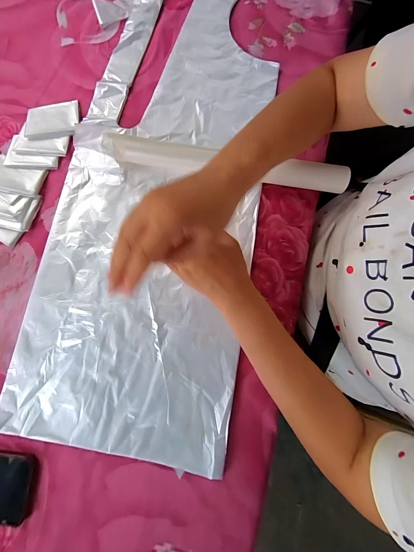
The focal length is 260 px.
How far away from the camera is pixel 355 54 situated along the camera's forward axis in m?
0.249

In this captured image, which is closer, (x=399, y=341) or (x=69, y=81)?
(x=399, y=341)

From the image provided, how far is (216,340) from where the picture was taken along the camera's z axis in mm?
376

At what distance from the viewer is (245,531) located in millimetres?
376

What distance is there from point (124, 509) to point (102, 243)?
0.340 metres

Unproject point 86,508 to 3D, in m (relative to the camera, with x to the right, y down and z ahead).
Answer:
(-0.152, 0.279, 0.362)

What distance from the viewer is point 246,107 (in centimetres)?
38.8

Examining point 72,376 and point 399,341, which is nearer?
point 399,341

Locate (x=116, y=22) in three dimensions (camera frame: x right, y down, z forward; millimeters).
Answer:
(-165, -463, 385)

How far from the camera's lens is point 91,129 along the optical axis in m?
0.345

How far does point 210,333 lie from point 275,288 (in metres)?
0.113

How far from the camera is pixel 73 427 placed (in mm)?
362

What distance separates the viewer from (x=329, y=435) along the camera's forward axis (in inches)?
10.91

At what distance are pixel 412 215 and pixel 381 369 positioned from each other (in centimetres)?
13.8

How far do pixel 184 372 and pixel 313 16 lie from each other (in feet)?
2.070

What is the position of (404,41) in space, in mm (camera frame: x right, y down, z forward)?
(174, -210, 203)

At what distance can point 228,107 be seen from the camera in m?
0.387

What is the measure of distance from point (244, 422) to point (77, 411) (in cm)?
22.1

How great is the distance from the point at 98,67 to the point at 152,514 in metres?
0.672

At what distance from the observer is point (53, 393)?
361 millimetres

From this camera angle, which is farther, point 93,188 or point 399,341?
point 93,188
